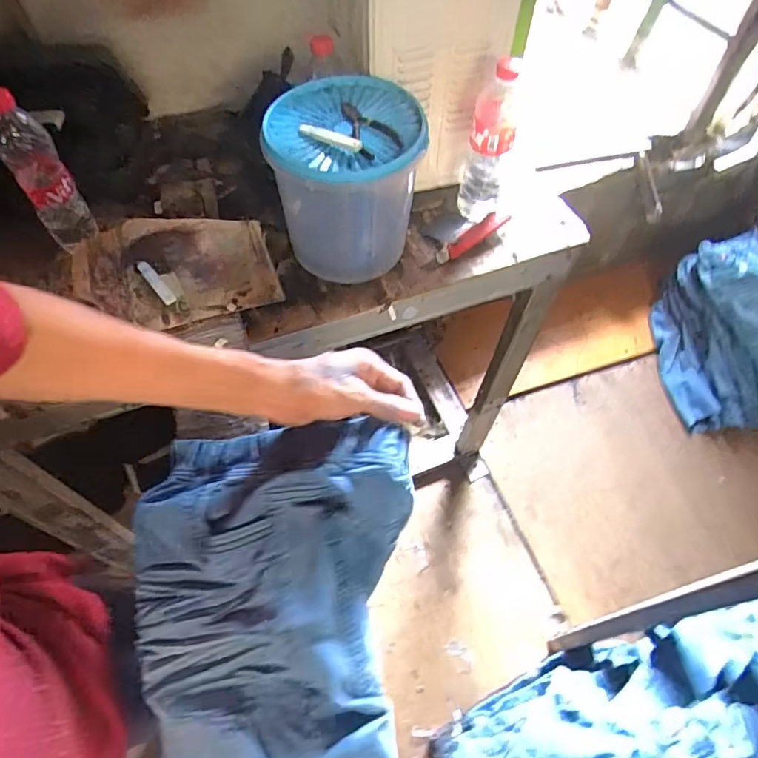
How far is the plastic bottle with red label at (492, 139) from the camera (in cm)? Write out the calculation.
Edges: (508, 56), (476, 223)
Physical span ~ 23.9 cm
Apparent span = sqrt((508 - 476)**2 + (223 - 56)**2) = 170 px
Focal length ~ 510 px
Distance from the camera = focal length * physical span / apparent span = 510 * 23.9 / 170 = 71.7 cm
